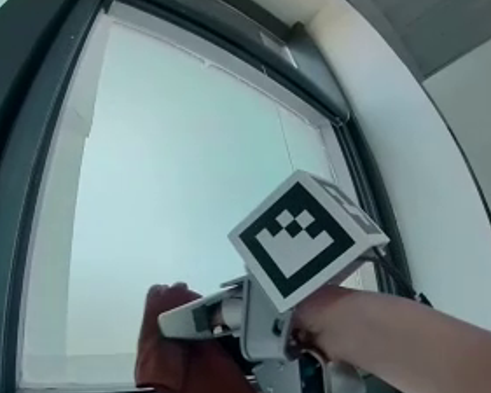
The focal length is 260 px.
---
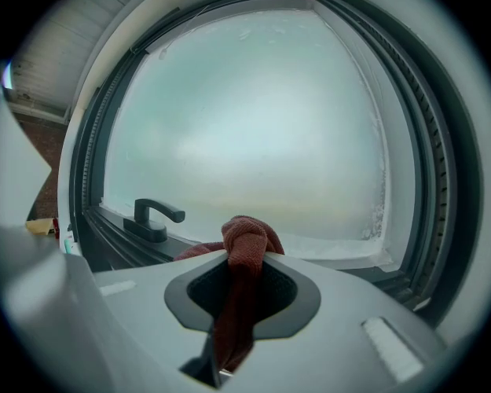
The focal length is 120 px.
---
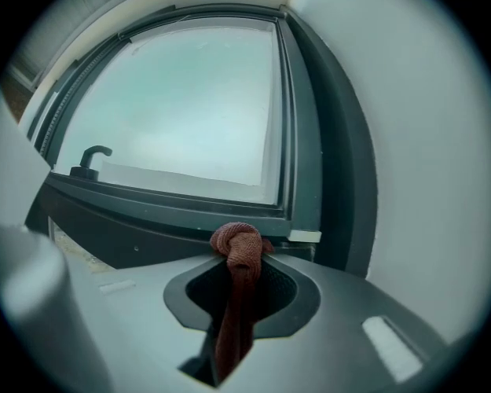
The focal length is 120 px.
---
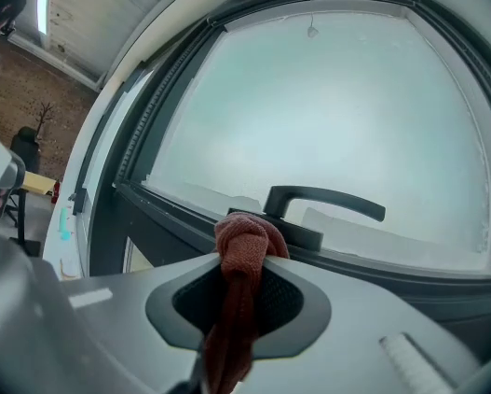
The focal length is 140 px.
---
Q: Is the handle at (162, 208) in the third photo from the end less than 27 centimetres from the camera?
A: Yes
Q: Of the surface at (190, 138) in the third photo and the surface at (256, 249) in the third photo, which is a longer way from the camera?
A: The surface at (190, 138) in the third photo
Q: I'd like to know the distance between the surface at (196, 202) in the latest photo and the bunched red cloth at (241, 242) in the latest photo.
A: 19.8 centimetres
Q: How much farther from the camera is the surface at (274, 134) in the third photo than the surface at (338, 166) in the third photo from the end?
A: 5.4 centimetres
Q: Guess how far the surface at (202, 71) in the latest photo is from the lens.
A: 38.4 centimetres
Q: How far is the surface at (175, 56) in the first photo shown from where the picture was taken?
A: 72.9 centimetres
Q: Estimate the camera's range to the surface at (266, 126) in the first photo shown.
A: 83.2 centimetres
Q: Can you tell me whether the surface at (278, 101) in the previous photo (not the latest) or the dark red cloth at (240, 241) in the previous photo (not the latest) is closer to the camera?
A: The dark red cloth at (240, 241) in the previous photo (not the latest)
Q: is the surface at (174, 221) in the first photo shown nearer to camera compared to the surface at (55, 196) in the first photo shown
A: No
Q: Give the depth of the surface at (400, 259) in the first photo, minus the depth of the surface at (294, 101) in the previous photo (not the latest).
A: 61.4 centimetres
